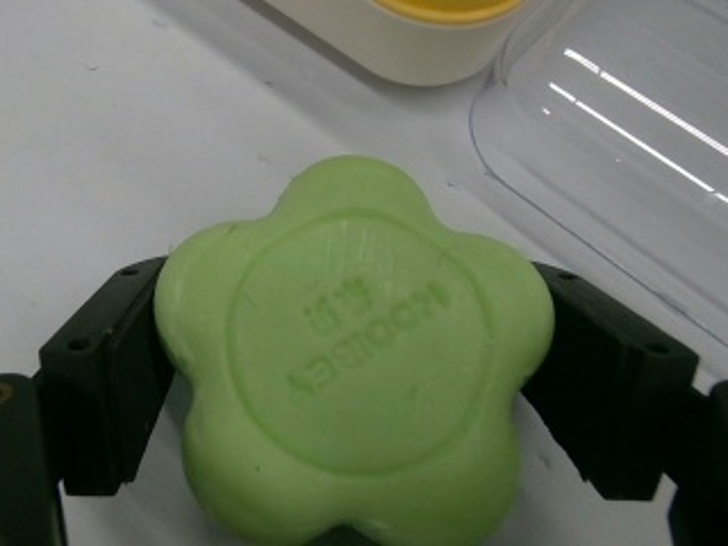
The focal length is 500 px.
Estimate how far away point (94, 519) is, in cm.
9.5
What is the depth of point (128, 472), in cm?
7.0
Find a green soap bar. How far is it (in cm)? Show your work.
Pixel: (356, 319)
Edges: (169, 351), (544, 351)
Apparent size = 544 - 169 = 375 px
Physical size ≈ 5.1 cm
Depth = focal length · physical size / apparent size = 500 · 5.1 / 375 = 6.8 cm
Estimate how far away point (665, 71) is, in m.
0.131
